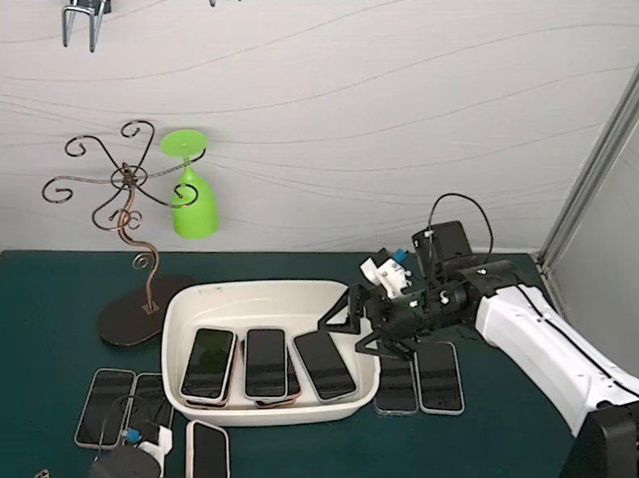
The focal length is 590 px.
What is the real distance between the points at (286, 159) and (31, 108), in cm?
45.3
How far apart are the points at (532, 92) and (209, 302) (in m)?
0.663
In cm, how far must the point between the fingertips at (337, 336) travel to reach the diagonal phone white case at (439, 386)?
26.7
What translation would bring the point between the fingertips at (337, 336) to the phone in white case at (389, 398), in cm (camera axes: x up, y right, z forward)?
-11.3, 11.0, 13.9
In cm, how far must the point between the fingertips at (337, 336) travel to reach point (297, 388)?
17.1
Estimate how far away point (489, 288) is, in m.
0.642
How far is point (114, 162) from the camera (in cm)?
93.4
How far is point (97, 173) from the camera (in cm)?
93.5
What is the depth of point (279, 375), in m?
1.013
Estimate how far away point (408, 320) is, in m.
0.770
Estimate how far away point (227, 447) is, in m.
0.846
